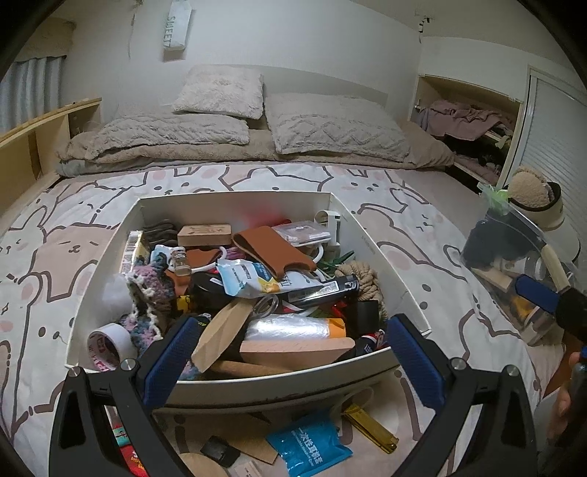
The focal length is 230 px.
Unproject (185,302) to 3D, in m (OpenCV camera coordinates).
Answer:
(-0.102, 0.049, 0.196)

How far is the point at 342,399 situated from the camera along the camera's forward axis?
0.201m

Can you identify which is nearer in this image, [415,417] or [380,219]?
[415,417]

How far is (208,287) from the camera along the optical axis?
7.82 inches

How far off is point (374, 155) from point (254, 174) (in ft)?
1.850

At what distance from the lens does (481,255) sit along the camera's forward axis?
39.6cm

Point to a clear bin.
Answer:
(514, 264)

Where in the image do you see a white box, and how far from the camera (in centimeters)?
(378,257), 24.3 centimeters

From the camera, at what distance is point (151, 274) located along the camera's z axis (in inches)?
6.38

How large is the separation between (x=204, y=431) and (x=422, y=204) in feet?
2.546

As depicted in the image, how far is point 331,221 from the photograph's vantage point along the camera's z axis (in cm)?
32.3

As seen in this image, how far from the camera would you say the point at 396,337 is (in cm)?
9.3

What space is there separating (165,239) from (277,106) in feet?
2.874

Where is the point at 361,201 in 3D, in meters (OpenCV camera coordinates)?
(0.199, -0.141, 0.602)

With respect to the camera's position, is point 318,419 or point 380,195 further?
point 380,195

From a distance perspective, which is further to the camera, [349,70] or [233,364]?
[349,70]

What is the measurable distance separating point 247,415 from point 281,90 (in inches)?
50.95

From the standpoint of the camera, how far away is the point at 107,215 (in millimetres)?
418

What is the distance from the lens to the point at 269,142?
787 millimetres
